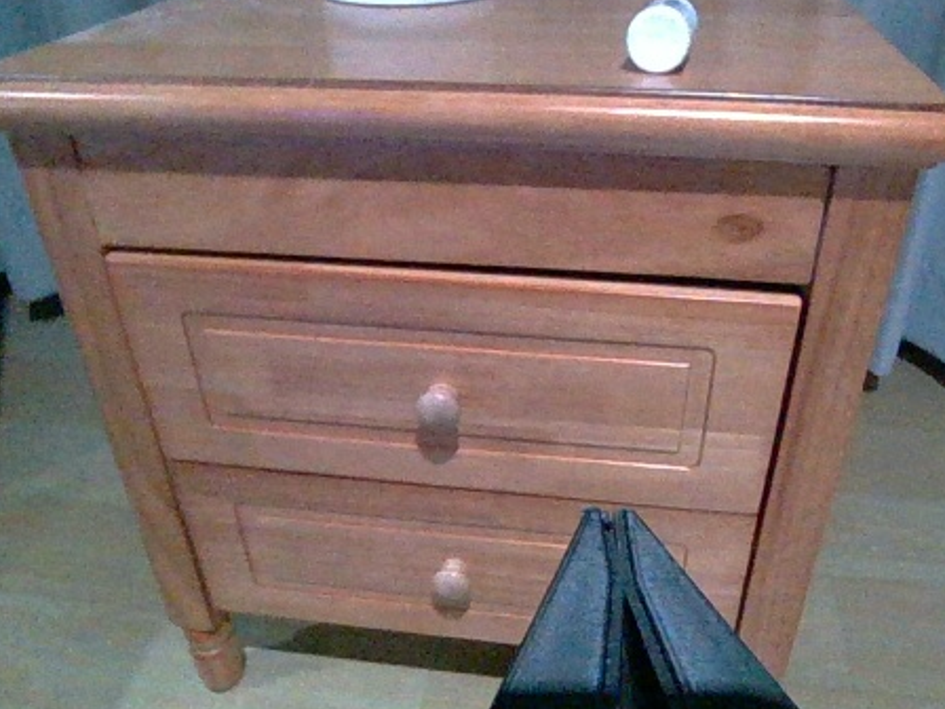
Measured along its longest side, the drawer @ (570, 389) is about 38 cm.
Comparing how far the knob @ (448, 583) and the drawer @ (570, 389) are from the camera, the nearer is the drawer.
